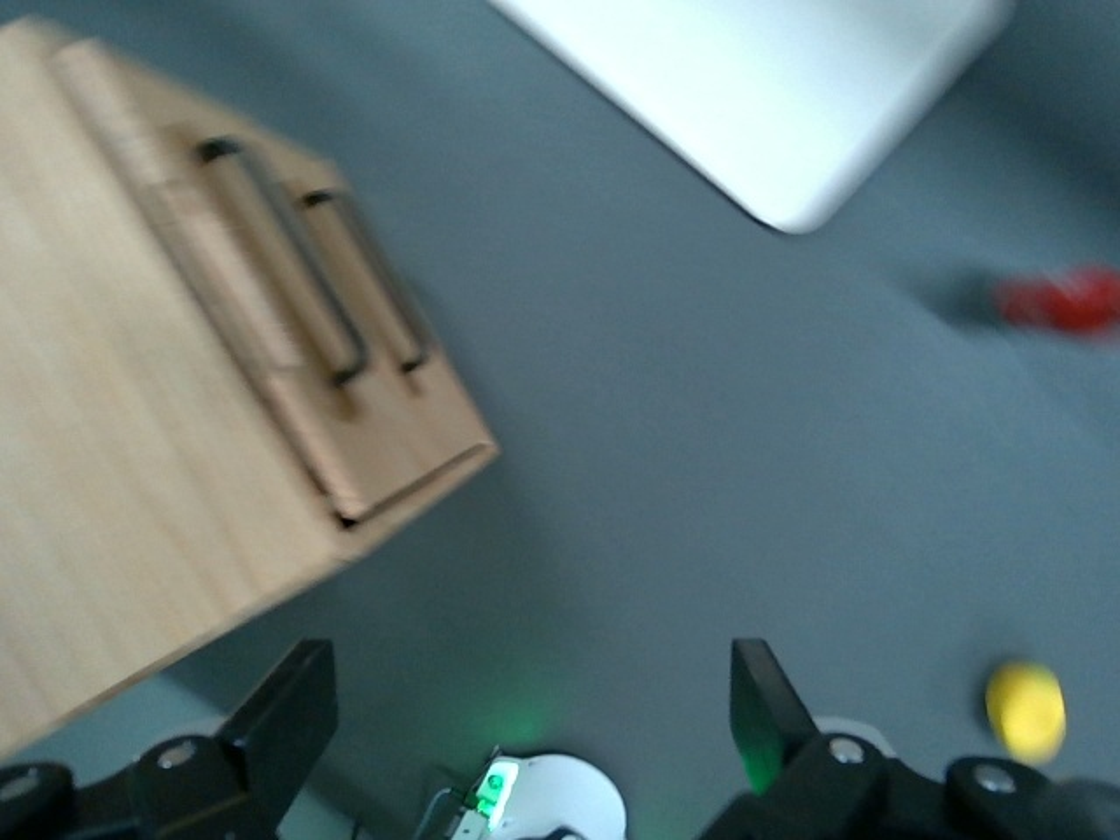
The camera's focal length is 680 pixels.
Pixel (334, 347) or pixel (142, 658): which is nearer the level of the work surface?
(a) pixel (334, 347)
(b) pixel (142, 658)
a
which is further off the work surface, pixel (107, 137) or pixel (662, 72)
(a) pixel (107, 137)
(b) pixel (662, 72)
a
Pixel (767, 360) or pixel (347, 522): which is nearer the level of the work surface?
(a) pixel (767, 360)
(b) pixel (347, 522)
a
